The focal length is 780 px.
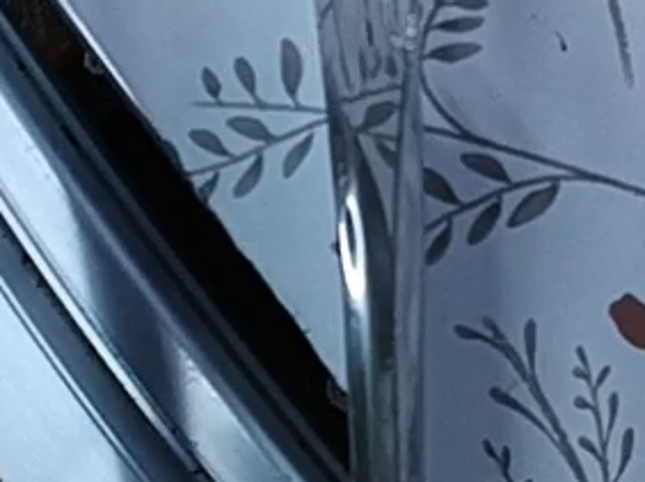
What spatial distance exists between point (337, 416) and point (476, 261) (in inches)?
1.14

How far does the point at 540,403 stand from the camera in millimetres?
101

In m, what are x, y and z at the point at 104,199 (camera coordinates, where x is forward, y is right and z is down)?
(0.111, -0.032, -0.006)

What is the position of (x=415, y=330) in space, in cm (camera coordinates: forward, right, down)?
(10.2, 1.2, 1.2)

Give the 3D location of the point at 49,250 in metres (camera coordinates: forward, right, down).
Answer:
(0.111, -0.041, 0.001)

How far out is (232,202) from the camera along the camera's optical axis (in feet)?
0.355

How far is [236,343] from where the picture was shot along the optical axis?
109 millimetres

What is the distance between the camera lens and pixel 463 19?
0.343 ft

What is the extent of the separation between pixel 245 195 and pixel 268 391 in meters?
0.028

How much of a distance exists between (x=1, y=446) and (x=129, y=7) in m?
0.069

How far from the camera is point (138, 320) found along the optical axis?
0.109 meters

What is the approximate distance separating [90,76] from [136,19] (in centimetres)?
1.1

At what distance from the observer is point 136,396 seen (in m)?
0.109

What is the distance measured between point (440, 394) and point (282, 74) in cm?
4.9

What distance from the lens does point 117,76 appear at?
112 mm

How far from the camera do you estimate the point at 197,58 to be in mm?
110

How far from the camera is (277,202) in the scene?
0.107m

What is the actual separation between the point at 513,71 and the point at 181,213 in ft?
0.166
